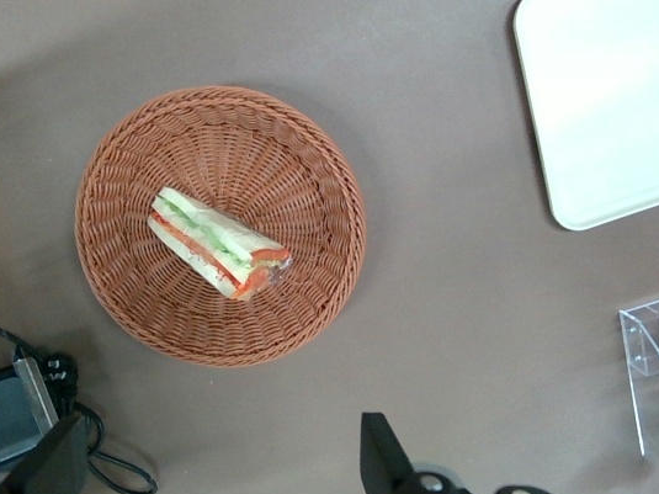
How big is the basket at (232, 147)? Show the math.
Actual size ≈ 29.1 cm
Edge pixels: (118, 125), (322, 329)
Apparent size = √((322 − 118)² + (329 − 125)²) = 288 px
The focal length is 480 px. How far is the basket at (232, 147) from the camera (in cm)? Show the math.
Distance from the camera = focal length × actual size ÷ apparent size = 480 × 29.1 ÷ 288 = 48.5 cm
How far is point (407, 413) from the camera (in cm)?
59.7
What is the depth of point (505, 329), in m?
0.572
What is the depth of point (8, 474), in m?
0.105
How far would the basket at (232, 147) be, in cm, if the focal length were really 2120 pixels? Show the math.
Distance from the camera = focal length × actual size ÷ apparent size = 2120 × 29.1 ÷ 288 = 214.2 cm
